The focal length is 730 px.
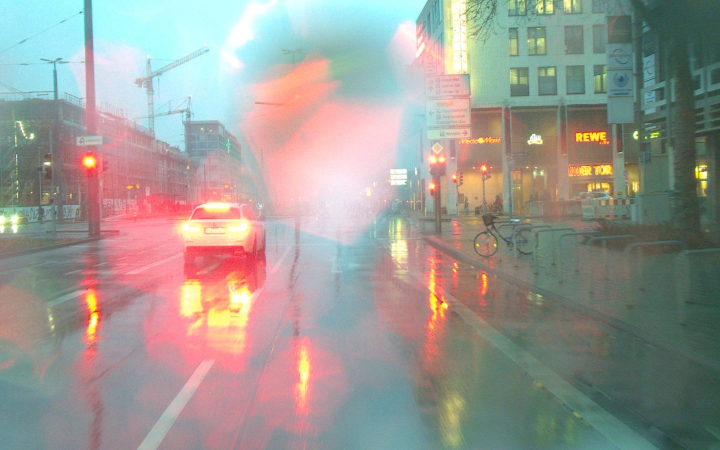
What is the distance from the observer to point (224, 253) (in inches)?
715

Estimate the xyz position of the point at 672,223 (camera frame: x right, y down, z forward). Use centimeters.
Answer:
(882, -5, 2083)

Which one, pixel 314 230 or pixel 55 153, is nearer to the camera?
pixel 55 153

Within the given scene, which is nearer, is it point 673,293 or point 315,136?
point 673,293

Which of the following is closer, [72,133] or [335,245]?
[72,133]

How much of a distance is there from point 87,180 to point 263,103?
8.41m

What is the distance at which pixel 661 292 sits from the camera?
11407 mm

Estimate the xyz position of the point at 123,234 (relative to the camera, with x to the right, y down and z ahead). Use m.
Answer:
(-10.59, 0.42, 32.53)

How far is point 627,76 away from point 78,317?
985 inches

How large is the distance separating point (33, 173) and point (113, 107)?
4.34m

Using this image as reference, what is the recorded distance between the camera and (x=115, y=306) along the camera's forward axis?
32.5m

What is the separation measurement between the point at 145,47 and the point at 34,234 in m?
9.09

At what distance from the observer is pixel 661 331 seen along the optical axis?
863 cm

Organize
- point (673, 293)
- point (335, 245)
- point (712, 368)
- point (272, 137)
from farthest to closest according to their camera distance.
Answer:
1. point (335, 245)
2. point (272, 137)
3. point (673, 293)
4. point (712, 368)

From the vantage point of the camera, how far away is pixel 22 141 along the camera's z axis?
102 feet

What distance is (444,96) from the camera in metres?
32.9

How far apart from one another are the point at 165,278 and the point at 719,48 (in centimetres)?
2024

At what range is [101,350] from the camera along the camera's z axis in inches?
1271

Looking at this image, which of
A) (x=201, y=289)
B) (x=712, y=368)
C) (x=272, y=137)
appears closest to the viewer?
(x=712, y=368)

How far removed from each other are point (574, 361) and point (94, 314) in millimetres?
28687

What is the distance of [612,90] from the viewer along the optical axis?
29.3 metres

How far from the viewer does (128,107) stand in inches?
1273

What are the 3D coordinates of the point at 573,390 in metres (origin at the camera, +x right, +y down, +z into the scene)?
(1.79, 1.32, 6.17)
